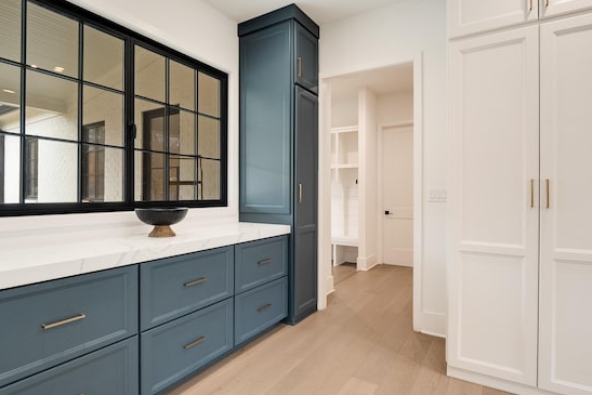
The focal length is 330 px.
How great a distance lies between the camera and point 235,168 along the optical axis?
10.2 feet

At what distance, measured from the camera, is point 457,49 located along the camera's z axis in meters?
2.07

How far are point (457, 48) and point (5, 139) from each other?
2611 millimetres

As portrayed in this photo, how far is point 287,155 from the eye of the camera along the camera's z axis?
2.89 metres

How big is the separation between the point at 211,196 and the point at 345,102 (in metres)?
3.30

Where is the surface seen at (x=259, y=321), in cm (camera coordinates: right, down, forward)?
(-28, 94, 252)

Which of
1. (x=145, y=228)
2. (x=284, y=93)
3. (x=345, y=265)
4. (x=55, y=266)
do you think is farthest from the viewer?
(x=345, y=265)

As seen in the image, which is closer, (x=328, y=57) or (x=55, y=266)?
(x=55, y=266)

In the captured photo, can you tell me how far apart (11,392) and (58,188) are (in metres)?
1.15

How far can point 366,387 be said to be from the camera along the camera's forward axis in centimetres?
197

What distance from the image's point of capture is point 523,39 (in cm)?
192

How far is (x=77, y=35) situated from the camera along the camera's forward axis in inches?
79.8

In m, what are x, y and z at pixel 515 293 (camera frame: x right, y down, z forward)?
(1.23, 0.54, 1.95)

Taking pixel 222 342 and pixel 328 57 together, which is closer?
pixel 222 342

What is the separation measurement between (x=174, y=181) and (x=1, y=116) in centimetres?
116

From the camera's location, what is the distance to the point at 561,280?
1.85 metres

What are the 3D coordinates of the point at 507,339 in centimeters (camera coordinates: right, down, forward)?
(120, 81, 197)

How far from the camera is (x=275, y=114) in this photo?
2.94 metres

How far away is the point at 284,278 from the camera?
9.26 feet

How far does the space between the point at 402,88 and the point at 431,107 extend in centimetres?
241

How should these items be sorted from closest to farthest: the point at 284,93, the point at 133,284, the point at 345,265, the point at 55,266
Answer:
the point at 55,266 < the point at 133,284 < the point at 284,93 < the point at 345,265

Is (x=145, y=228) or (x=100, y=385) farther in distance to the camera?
(x=145, y=228)

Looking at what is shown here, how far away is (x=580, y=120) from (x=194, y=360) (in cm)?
249
